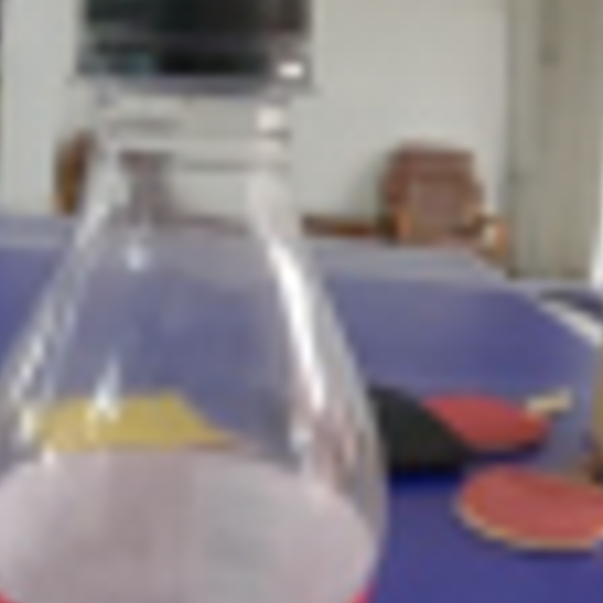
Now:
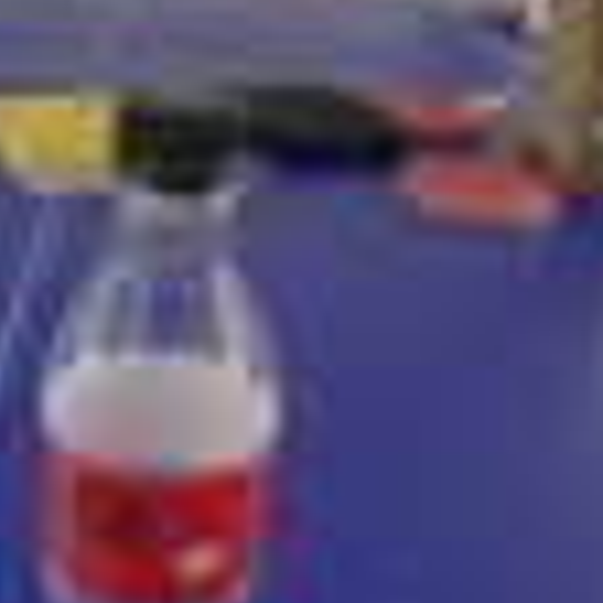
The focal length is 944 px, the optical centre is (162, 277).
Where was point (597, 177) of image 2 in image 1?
out of view
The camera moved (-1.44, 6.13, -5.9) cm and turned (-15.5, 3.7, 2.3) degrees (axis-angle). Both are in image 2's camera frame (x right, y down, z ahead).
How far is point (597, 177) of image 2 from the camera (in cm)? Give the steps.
Match in image 1: out of view, so can't triangulate
Depth by eye ≈ 93.1 cm
